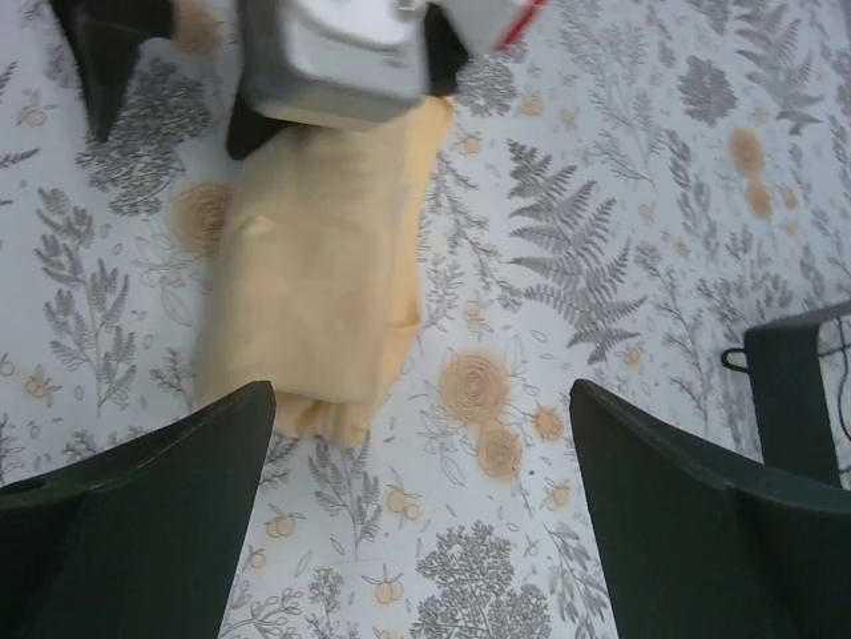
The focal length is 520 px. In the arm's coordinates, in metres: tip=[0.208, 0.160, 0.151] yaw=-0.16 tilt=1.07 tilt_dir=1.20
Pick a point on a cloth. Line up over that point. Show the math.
Cloth: at (314, 306)
Spot straight below the gripper: (357, 397)
Error right in the picture ≈ -0.020 m
Error up in the picture ≈ 0.037 m
Picture right, in the arm's axes = (cos(yaw), sin(yaw)) = (cos(-0.16), sin(-0.16)) = (0.987, -0.159)
Picture up, in the arm's axes = (-sin(yaw), cos(yaw)) = (0.159, 0.987)
Move = error right * picture right + error up * picture up = -0.020 * (0.987, -0.159) + 0.037 * (0.159, 0.987) = (-0.014, 0.040) m
Goal = tip + move = (0.208, 0.160) + (-0.014, 0.040) = (0.194, 0.200) m
Length of the move = sqrt((-0.014)^2 + 0.040^2) = 0.042 m
Lined up before the move (within 0.02 m)? 0.042 >= 0.02, so no
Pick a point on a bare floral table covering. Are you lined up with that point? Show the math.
Bare floral table covering: at (678, 129)
Spot straight below the gripper: (357, 397)
Error right in the picture ≈ 0.260 m
Error up in the picture ≈ 0.206 m
Picture right, in the arm's axes = (cos(yaw), sin(yaw)) = (cos(-0.16), sin(-0.16)) = (0.987, -0.159)
Picture up, in the arm's axes = (-sin(yaw), cos(yaw)) = (0.159, 0.987)
Move = error right * picture right + error up * picture up = 0.260 * (0.987, -0.159) + 0.206 * (0.159, 0.987) = (0.289, 0.162) m
Goal = tip + move = (0.208, 0.160) + (0.289, 0.162) = (0.497, 0.322) m
Length of the move = sqrt(0.289^2 + 0.162^2) = 0.331 m
Lined up (within 0.02 m)? 0.331 >= 0.02, so no
